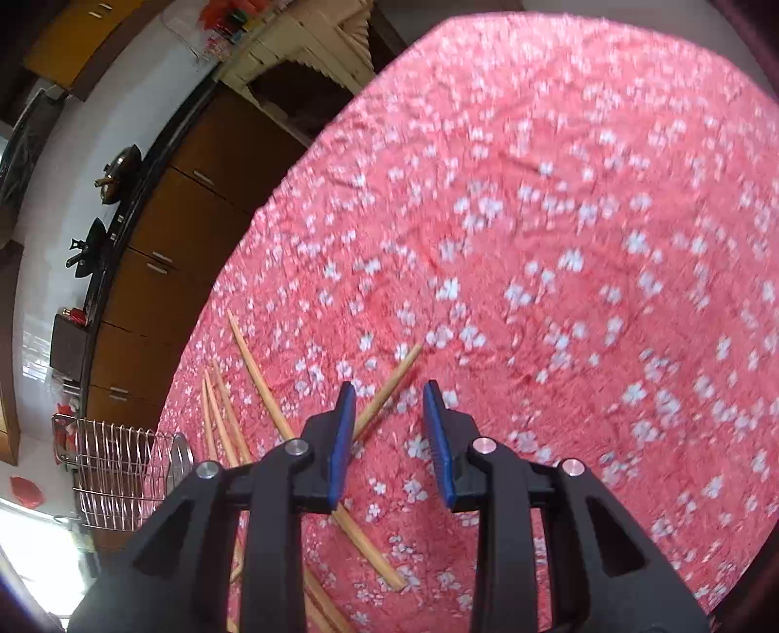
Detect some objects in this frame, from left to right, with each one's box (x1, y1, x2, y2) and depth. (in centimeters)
- brown wooden cabinet: [103, 249, 210, 353], 102.5 cm
- brown wooden cabinet: [130, 169, 250, 285], 100.8 cm
- brown wooden cabinet: [171, 87, 305, 214], 99.3 cm
- wooden chopstick: [204, 371, 240, 467], 19.6 cm
- wooden chopstick: [212, 358, 254, 464], 19.0 cm
- wooden chopstick: [353, 343, 423, 441], 14.8 cm

